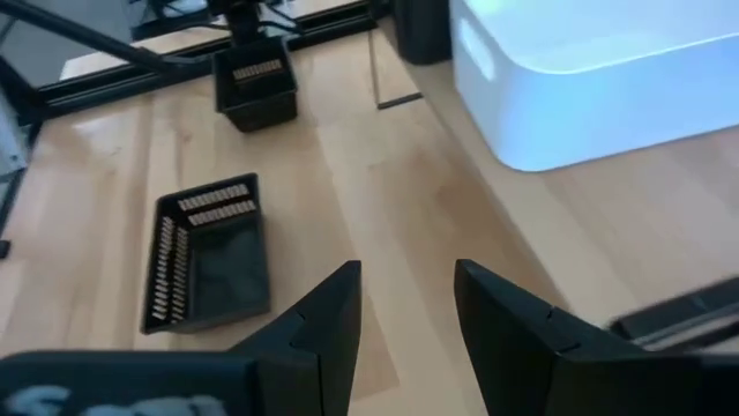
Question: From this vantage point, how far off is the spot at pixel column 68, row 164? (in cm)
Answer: 52.6 centimeters

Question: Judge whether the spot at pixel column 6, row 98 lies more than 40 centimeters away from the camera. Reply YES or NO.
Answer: YES

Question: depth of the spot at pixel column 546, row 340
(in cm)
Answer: 6.1 centimeters

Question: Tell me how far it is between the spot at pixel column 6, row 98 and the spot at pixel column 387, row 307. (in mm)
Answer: 645 millimeters

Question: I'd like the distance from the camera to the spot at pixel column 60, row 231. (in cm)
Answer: 45.3 centimeters

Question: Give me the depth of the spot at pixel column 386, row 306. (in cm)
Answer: 35.2 centimeters

